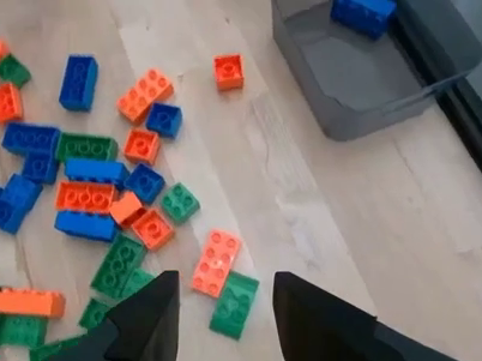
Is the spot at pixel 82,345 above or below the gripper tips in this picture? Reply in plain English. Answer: The spot at pixel 82,345 appears below the gripper tips in the picture.
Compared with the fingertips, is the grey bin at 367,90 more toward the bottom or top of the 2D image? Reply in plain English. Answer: The grey bin at 367,90 is nearer the top of the 2D image than the fingertips.
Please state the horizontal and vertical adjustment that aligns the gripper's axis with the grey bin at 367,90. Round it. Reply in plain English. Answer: Aligning the claw with the grey bin at 367,90 in gripper coordinates takes 18 cm to the right and 4 cm up.
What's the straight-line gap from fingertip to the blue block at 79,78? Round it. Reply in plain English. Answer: Looks like 42 cm.
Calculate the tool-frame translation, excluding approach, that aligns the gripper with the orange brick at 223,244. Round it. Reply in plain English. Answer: Move the gripper 2 cm to the right and 11 cm down.
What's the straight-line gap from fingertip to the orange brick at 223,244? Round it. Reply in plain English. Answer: Looks like 29 cm.
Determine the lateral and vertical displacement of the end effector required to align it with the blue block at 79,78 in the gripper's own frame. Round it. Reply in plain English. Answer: To line the gripper up with the blue block at 79,78 in its own frame, it should move 15 cm to the left and 5 cm up.
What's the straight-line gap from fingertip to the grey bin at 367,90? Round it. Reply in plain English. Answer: Looks like 41 cm.
